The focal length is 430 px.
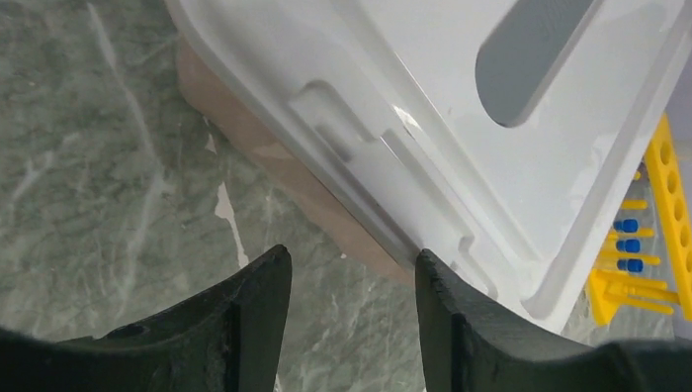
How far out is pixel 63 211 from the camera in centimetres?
22.0

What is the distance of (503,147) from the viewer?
16.1cm

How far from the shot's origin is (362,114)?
0.419ft

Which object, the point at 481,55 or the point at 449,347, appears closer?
the point at 449,347

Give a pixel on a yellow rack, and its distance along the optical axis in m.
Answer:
[679, 222], 0.400 m

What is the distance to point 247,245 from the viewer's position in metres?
0.27

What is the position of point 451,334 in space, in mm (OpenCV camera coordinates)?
(20, 27, 81)

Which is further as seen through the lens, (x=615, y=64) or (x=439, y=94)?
(x=615, y=64)

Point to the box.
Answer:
(283, 167)

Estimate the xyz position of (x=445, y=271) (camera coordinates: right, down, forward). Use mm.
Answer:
(27, 20, 114)

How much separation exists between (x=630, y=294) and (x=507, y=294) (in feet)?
1.39

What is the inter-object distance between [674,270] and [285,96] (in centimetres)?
47.3

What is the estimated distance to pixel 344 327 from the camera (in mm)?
307

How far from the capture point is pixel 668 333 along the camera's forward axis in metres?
0.60

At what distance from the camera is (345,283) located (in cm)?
30.7

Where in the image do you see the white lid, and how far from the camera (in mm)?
[426, 83], 141 mm

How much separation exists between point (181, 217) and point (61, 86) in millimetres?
87

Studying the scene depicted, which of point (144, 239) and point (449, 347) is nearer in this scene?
point (449, 347)

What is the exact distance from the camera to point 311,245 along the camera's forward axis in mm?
293

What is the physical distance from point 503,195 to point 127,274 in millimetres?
198
